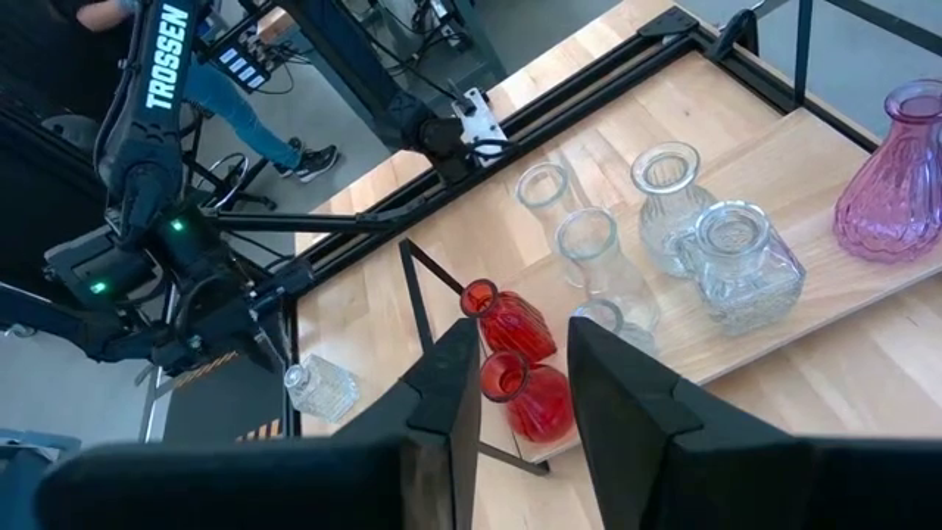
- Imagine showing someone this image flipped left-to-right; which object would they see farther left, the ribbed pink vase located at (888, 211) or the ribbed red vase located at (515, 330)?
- the ribbed pink vase
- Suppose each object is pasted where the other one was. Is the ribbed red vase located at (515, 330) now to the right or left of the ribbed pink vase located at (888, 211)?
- right
